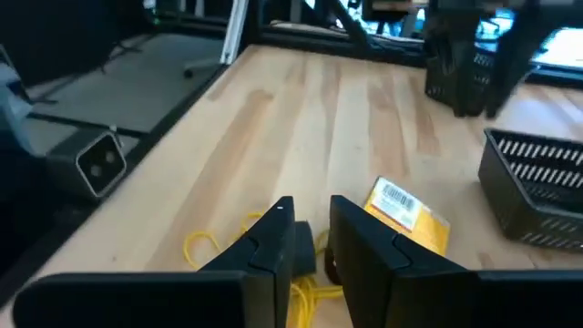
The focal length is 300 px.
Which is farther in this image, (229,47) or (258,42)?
(258,42)

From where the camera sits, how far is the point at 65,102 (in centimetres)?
196.0

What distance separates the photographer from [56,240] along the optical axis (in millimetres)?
224

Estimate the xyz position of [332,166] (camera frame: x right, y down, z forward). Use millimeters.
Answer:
(45, 3, 317)

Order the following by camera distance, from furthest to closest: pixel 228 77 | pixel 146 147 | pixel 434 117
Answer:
pixel 228 77 → pixel 434 117 → pixel 146 147

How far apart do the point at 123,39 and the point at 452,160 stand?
317.7cm

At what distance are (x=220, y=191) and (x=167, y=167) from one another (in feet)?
0.219

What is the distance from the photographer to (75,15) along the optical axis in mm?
2254

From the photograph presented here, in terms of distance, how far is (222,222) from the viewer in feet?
0.821

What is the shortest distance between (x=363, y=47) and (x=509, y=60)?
375mm

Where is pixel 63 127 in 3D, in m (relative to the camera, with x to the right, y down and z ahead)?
(-1.341, -0.213, 1.754)

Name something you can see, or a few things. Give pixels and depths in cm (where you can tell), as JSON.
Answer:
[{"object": "black clip", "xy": [305, 255], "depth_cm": 19.8}, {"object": "rubber bands", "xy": [214, 246]}]

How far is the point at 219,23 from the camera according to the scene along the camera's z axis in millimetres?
601

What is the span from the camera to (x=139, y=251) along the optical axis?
0.733 ft

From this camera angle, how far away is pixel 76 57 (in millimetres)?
2339

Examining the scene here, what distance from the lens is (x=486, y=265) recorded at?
236 mm

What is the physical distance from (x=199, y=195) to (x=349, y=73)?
0.357 metres

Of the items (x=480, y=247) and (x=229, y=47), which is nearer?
(x=480, y=247)
